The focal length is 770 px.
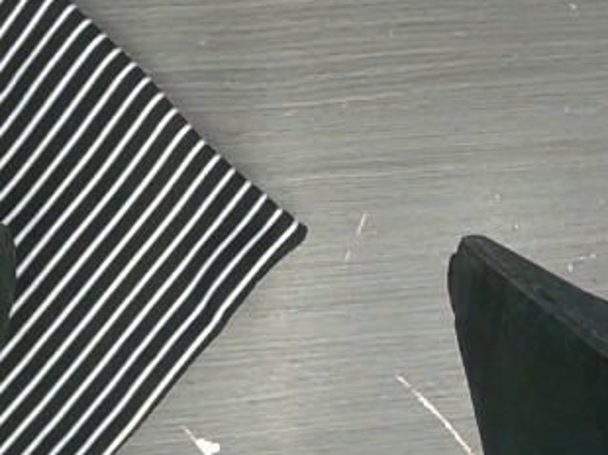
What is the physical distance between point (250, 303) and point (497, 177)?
0.14 metres

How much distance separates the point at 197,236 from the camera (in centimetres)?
35.2

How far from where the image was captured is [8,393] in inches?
13.37

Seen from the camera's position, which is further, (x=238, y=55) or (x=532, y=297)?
(x=238, y=55)

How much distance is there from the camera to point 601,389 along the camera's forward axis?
3.67 inches

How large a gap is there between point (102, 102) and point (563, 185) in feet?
0.75

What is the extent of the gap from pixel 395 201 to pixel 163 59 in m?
0.13

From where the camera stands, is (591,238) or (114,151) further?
(591,238)

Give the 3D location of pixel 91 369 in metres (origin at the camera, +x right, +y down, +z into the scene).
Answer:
(-0.096, 0.064, 0.347)

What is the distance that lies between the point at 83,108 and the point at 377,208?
0.15 m

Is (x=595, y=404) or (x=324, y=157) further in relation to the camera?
(x=324, y=157)

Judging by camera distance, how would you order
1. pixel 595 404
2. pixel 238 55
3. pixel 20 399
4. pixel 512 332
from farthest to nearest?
pixel 238 55 → pixel 20 399 → pixel 512 332 → pixel 595 404

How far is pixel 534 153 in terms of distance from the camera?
39.0 cm

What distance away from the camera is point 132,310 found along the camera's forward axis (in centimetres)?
35.0

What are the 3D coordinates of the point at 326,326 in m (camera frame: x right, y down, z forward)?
(0.010, 0.046, 0.376)

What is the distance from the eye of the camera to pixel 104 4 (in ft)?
1.15

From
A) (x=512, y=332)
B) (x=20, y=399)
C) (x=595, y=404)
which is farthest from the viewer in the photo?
(x=20, y=399)

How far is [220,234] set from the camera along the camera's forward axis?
35.2 cm

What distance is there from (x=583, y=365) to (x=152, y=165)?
274 millimetres

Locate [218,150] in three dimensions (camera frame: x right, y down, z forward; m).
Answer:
(-0.041, -0.037, 0.364)

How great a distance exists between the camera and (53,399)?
34.4 centimetres

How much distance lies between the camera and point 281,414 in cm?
37.4

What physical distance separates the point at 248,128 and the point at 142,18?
73 mm
